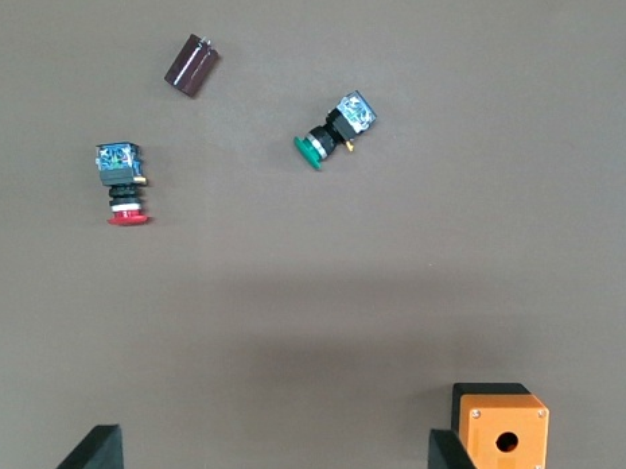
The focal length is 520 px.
Prompt: Should the hand be moved left or right to match up with the orange box seen at (x=501, y=422)?
Response: Right

